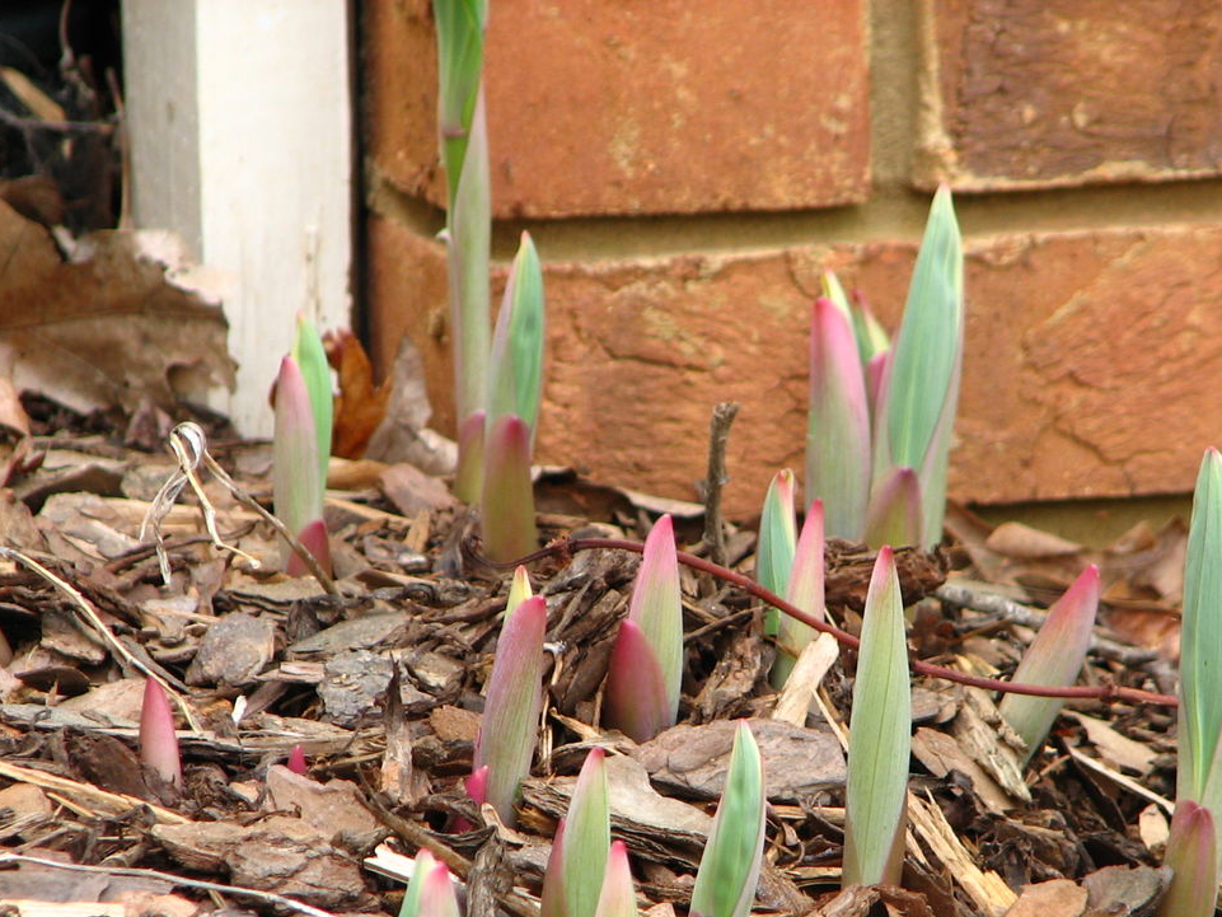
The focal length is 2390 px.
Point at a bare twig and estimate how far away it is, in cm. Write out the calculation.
Location: (717, 480)
Endpoints: (713, 561), (722, 403)
Span in the image = sqrt((722 - 713)**2 + (561 - 403)**2) = 158 px
Physical span ~ 2.9 cm
Distance = focal length * physical span / span in the image = 2390 * 2.9 / 158 = 43.9 cm
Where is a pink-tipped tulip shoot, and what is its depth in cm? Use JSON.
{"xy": [1212, 692], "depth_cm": 37.8}
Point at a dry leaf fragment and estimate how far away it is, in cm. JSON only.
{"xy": [22, 318], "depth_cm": 49.5}
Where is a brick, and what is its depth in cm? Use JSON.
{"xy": [1030, 379], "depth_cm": 51.4}
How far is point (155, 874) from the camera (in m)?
0.356
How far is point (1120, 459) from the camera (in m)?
0.521
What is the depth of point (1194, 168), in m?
0.504
